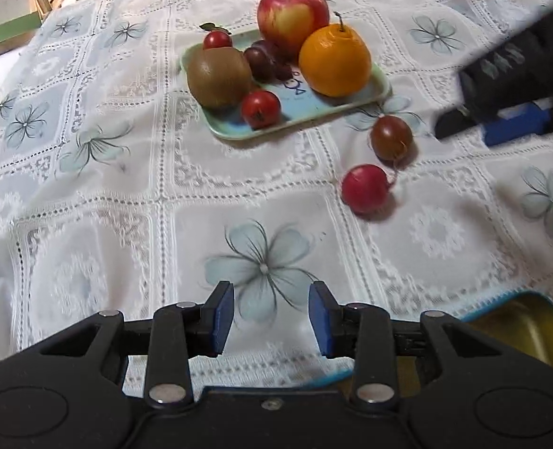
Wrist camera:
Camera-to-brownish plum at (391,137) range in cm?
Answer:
Relative to the camera, the brownish plum at (391,137) sits at a depth of 27cm.
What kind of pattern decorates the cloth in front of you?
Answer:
Flowers and lace
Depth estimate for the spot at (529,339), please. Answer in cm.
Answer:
Relative to the camera, the spot at (529,339) sits at a depth of 20cm.
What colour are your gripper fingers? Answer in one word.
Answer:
Black
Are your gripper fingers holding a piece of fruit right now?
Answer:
No, they are empty
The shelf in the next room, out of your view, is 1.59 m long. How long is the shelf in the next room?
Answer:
The shelf in the next room is 1.59 m long.
